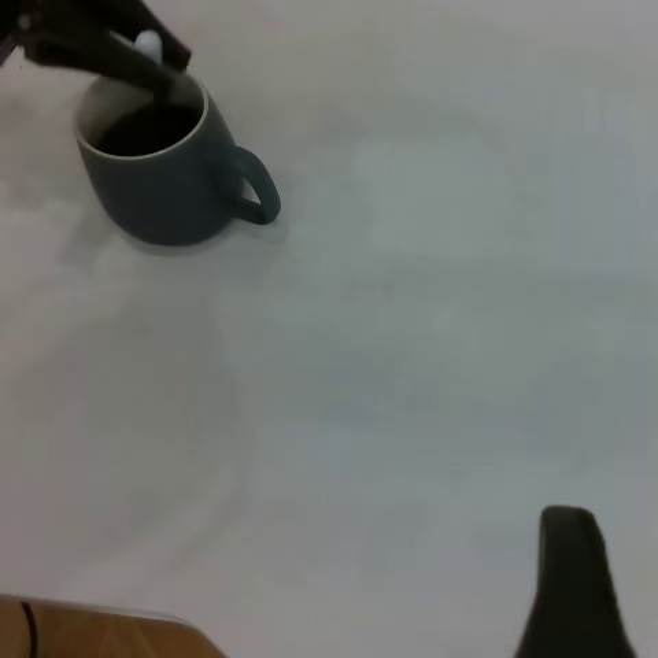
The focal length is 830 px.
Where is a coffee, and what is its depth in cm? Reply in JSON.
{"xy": [159, 124], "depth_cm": 54.5}
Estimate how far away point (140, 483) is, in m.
0.483
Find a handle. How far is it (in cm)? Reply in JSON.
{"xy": [244, 163], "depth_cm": 52.7}
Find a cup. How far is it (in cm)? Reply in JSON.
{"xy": [172, 198], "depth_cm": 52.5}
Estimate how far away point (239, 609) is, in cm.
44.7
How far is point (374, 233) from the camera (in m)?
0.573
